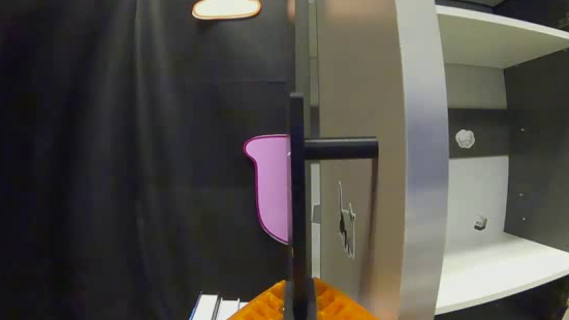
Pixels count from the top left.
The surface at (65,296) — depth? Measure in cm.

44.9 cm

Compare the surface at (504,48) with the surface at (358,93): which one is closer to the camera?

the surface at (358,93)

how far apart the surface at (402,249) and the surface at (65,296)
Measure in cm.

60.5 cm

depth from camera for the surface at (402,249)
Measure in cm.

10.9 cm

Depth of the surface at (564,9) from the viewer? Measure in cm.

36.5 cm

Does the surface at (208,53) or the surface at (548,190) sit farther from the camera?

the surface at (208,53)

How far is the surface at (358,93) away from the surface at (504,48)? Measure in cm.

49.9 cm

